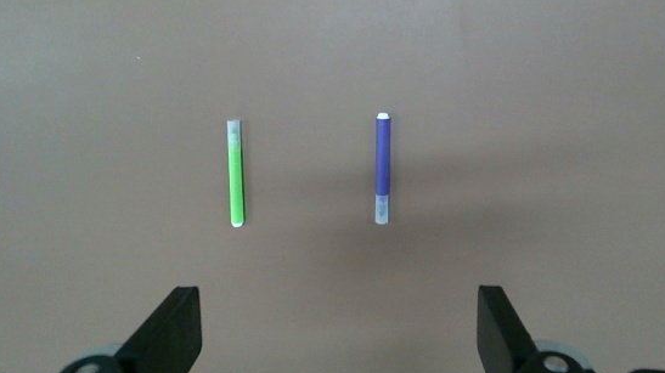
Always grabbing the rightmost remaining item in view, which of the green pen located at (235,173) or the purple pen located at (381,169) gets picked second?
The green pen
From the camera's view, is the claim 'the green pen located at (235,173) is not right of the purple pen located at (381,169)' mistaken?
No
